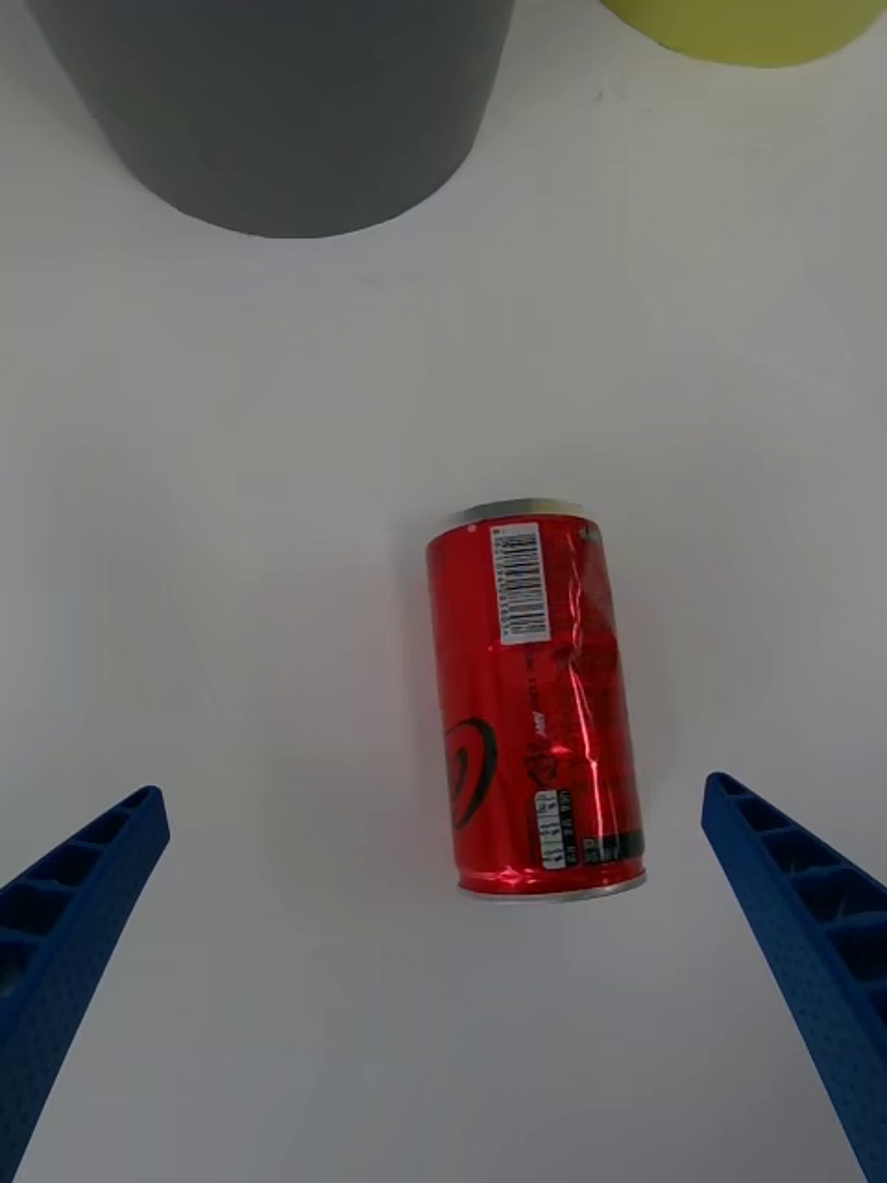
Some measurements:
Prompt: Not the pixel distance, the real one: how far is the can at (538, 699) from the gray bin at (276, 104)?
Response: Somewhere around 7.5 inches.

